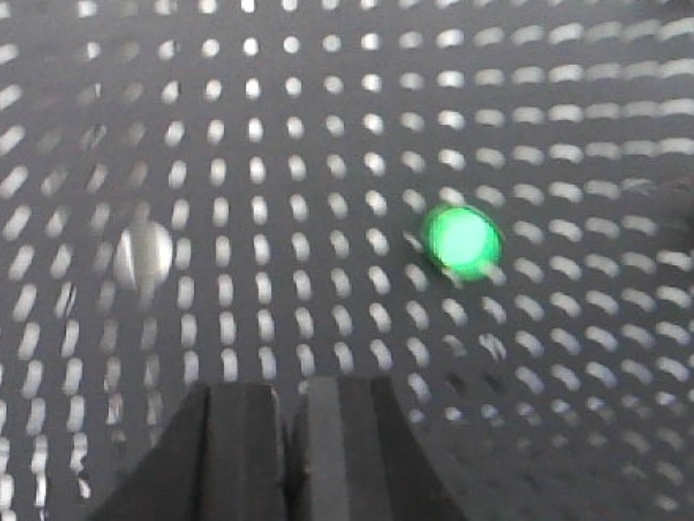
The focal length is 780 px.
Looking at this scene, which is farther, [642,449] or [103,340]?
[642,449]

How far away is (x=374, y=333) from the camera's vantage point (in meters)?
0.33

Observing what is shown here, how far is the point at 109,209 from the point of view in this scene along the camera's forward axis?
0.30m

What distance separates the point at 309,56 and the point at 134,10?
0.224ft

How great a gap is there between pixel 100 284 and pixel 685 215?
0.24 meters

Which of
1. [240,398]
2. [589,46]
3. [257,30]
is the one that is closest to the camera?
[240,398]

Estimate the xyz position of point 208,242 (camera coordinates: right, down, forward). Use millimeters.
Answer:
(-55, -7, 306)

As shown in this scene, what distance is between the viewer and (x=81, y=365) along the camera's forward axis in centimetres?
30.8

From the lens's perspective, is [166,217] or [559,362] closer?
[166,217]

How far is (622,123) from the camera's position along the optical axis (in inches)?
12.82

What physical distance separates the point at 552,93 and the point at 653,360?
0.12m

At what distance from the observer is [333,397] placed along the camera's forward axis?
0.347ft

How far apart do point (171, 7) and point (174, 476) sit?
0.785 ft

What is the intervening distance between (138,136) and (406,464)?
0.23 meters

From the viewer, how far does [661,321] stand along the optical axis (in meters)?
0.35

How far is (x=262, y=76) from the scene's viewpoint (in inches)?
11.73

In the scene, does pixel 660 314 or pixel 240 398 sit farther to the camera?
pixel 660 314

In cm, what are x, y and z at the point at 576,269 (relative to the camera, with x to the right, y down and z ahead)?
(9.5, 0.3, 33.5)

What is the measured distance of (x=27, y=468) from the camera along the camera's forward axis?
0.31 m

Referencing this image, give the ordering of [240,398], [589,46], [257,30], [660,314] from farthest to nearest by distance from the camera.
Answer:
1. [660,314]
2. [589,46]
3. [257,30]
4. [240,398]

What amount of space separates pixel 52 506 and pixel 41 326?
77 mm

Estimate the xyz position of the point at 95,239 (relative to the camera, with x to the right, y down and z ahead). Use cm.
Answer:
(-9.8, -0.8, 29.9)

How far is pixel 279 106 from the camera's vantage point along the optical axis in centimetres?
30.1
